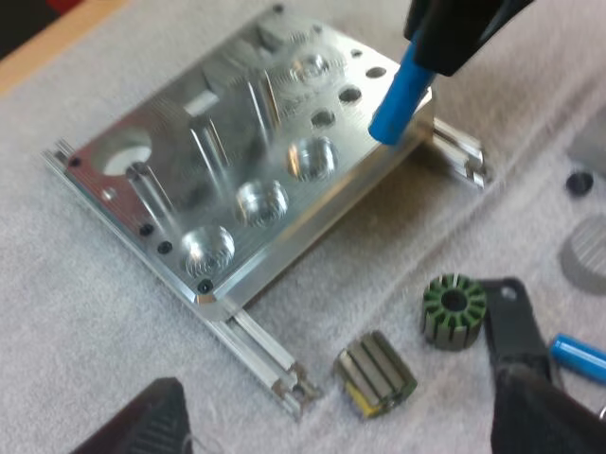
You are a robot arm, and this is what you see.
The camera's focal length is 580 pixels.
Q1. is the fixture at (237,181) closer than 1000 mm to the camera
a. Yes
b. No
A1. a

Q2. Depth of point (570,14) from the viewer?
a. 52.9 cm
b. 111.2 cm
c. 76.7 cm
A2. a

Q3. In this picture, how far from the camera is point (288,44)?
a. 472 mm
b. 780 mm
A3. a

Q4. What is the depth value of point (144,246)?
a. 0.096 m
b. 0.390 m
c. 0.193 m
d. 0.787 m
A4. b

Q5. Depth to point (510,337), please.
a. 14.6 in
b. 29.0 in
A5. a

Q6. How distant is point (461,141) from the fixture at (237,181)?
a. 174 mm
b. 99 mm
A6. a

